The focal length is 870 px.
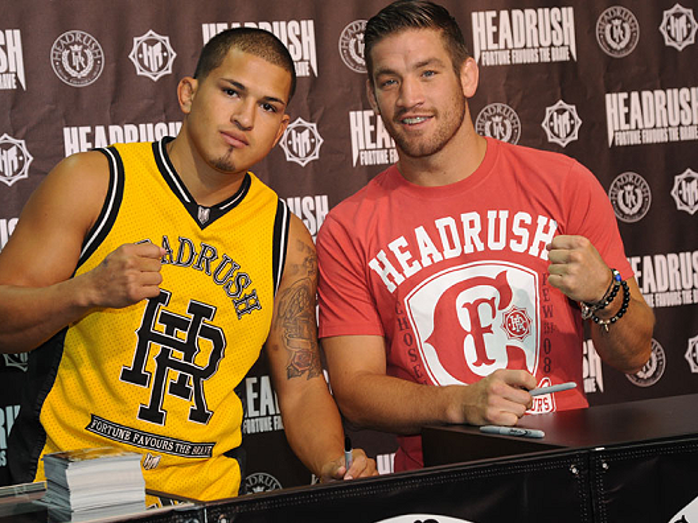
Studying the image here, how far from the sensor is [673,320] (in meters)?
3.57

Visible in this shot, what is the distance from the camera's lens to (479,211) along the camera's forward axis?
8.08 feet

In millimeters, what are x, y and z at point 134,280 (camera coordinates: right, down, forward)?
(-454, 41, 1830)

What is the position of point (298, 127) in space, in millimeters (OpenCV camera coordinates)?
(-190, -500, 3253)

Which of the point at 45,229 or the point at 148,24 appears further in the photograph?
the point at 148,24

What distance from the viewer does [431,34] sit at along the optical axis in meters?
2.50

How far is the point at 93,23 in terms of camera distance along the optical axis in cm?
306

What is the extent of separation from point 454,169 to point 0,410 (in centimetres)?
175

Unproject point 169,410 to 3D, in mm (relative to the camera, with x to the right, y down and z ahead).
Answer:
(-470, 390, 2272)

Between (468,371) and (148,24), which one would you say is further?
(148,24)

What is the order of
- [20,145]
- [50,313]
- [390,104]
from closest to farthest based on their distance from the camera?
[50,313] < [390,104] < [20,145]

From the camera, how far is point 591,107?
139 inches

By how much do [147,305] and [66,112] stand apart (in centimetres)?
108

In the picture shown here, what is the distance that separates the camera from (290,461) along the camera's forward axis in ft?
10.6

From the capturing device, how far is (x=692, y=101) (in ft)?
11.9

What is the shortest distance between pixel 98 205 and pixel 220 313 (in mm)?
433

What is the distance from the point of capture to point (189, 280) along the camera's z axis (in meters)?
2.33

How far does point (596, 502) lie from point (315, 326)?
1168 millimetres

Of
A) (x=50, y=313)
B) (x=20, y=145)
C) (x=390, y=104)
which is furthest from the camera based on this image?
(x=20, y=145)

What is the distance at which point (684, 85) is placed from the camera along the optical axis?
362 cm

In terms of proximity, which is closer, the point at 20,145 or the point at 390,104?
the point at 390,104

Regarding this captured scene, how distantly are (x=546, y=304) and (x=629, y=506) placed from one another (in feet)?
2.93

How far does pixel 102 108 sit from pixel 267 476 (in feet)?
4.78
